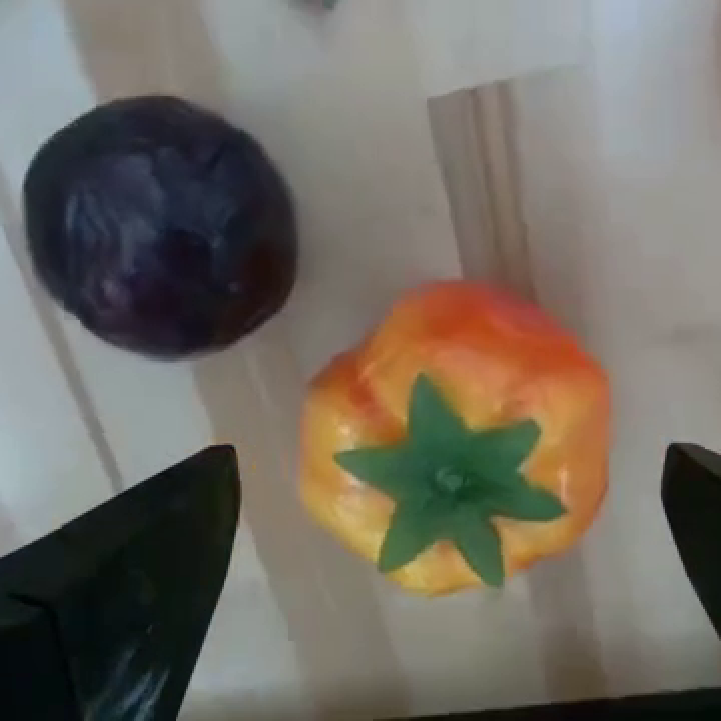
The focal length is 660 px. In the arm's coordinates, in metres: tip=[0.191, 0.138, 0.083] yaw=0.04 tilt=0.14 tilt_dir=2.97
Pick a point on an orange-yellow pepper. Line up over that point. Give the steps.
Orange-yellow pepper: pixel (453, 453)
Where the gripper would land: (461, 403)
Gap right in the picture ≈ -0.001 m
Gap up in the picture ≈ -0.011 m
Picture right, in the arm's axes = (cos(yaw), sin(yaw)) = (cos(0.04), sin(0.04)) = (0.999, 0.040)
Picture up, in the arm's axes = (-sin(yaw), cos(yaw)) = (-0.040, 0.999)
Move = gap right × picture right + gap up × picture up = -0.001 × (0.999, 0.040) + (-0.011) × (-0.040, 0.999) = (-0.001, -0.011) m
Goal = tip + move = (0.191, 0.138) + (-0.001, -0.011) = (0.190, 0.127) m
Distance to move = √((-0.001)² + (-0.011)²) = 0.011 m
Lined up before the move (within 0.02 m)? 0.011 < 0.02, so yes
